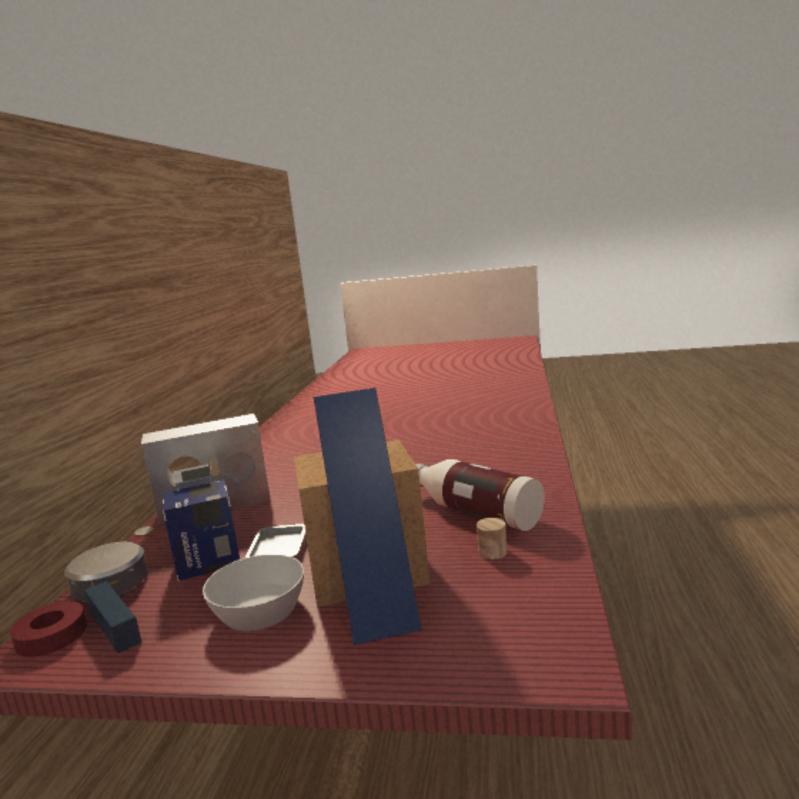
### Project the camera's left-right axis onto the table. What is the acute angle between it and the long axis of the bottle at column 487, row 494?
45 degrees

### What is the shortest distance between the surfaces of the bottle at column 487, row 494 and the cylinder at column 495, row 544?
2.3cm

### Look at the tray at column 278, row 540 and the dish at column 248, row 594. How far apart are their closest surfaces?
4.0cm

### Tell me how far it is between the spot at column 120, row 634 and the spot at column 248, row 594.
12.9cm

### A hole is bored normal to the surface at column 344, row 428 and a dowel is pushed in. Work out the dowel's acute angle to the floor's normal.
61 degrees

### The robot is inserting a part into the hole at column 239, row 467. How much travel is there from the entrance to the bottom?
1.0cm

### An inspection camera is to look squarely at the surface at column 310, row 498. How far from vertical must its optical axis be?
90 degrees

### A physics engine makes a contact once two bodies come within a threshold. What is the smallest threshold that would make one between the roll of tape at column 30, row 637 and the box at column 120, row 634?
0.7cm

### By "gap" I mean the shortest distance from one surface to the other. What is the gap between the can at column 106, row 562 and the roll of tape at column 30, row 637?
2.1cm

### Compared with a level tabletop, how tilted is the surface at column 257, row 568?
70 degrees

